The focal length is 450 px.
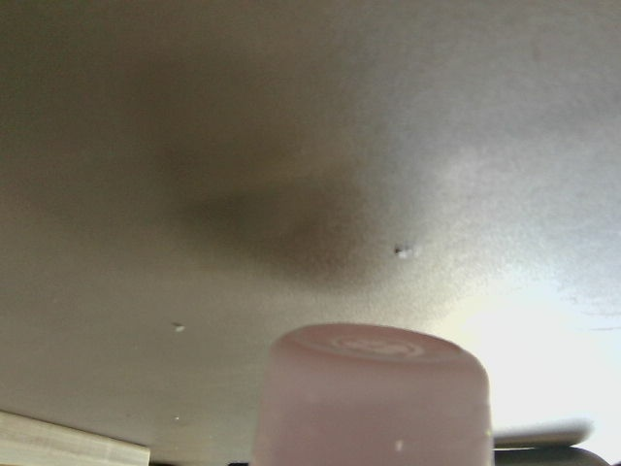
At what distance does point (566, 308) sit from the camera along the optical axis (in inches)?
6.12

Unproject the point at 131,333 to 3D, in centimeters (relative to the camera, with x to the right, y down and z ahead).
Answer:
(-6.5, 3.7, 16.2)

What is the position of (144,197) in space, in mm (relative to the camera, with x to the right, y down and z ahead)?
(-37, -7, 99)

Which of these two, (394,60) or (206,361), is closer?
(394,60)

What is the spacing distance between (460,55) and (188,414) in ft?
0.84

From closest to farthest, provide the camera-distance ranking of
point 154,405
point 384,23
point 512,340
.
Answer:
1. point 384,23
2. point 512,340
3. point 154,405

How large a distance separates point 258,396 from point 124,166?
0.586ft

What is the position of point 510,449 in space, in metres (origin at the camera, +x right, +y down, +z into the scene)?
(0.187, 0.205, 0.420)

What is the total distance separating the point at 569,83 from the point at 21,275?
0.458ft

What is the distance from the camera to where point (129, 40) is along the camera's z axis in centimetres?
6.8

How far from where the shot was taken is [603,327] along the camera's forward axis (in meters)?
0.17

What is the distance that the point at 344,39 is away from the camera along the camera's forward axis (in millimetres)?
69

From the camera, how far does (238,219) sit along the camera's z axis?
107 mm

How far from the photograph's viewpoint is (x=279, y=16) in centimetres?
6.6

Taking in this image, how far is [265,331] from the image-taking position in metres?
0.16

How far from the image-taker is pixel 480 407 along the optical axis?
11.1 centimetres

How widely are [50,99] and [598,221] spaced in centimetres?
12.3

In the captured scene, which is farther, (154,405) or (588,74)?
(154,405)

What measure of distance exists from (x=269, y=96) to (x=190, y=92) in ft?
0.04

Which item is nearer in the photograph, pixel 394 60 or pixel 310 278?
pixel 394 60

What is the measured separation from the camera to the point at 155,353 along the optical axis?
18.0cm

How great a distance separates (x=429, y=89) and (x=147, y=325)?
0.12 metres

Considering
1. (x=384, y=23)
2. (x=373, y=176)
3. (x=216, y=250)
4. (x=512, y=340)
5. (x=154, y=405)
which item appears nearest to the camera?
(x=384, y=23)
